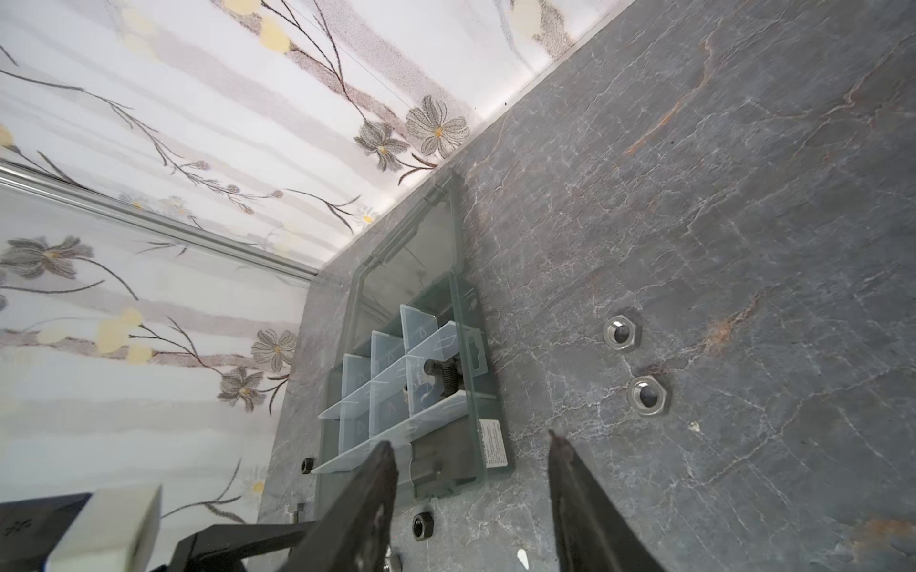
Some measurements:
Judging by the camera image, is 'the gripper is not to the left of the large silver hex nut at (x=621, y=332)' true or false?
Answer: false
For a narrow frame that holds only half the photo, left or right, which half should go in so the large silver hex nut at (x=621, y=332) is included?
Answer: right
